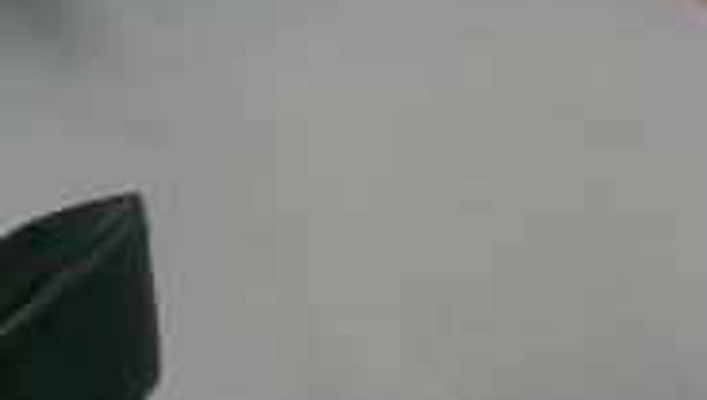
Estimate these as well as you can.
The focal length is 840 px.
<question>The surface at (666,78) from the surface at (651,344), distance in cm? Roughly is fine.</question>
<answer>11</answer>
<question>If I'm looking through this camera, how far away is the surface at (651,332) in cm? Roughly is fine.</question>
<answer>19</answer>
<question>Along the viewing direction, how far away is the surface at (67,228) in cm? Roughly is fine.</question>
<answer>8</answer>
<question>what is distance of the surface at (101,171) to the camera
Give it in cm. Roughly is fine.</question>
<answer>26</answer>
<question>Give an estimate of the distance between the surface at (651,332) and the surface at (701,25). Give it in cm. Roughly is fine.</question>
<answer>14</answer>
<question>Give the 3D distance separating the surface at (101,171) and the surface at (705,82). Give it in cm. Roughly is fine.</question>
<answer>19</answer>
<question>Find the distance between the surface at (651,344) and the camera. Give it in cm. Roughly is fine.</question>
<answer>19</answer>
